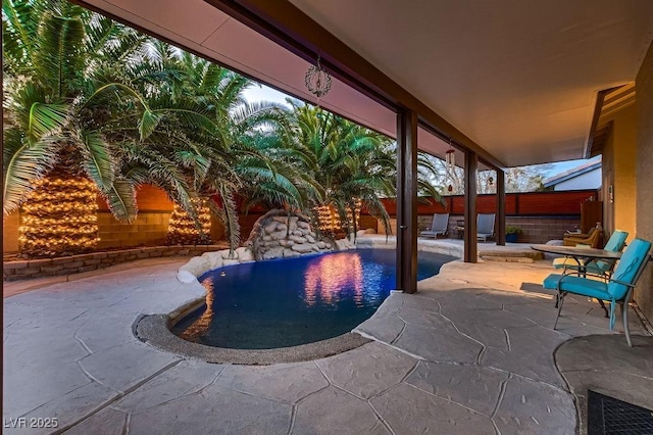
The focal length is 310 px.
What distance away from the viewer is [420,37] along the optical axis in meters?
2.94

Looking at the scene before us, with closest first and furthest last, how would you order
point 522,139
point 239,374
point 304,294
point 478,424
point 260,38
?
point 478,424 → point 239,374 → point 260,38 → point 304,294 → point 522,139

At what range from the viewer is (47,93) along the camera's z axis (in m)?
4.54

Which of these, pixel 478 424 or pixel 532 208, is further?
pixel 532 208

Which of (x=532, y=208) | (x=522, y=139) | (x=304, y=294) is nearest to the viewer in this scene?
(x=304, y=294)

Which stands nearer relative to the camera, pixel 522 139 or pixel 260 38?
pixel 260 38

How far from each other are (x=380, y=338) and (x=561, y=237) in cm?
1091

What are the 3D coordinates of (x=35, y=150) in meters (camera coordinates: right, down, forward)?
(-3.78, -0.87, 4.06)

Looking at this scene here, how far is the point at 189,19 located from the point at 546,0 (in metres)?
2.89

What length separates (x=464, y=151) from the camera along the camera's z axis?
22.4 feet

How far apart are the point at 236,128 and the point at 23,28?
3.80 m

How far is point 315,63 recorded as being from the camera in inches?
124

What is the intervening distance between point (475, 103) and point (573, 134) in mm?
3239

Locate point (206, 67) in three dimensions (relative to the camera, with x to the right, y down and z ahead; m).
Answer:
(-2.33, -2.91, 6.09)

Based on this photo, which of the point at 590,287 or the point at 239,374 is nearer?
the point at 239,374

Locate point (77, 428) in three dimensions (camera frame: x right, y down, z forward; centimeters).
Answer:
(-133, 112, 167)

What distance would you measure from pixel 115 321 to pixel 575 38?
5.36 m

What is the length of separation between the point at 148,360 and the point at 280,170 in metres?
5.20

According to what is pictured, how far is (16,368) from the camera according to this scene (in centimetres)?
229

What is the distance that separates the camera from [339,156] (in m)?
9.67

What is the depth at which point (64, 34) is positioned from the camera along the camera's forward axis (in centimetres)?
409

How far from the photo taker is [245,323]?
3875 millimetres

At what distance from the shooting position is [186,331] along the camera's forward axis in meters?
3.56
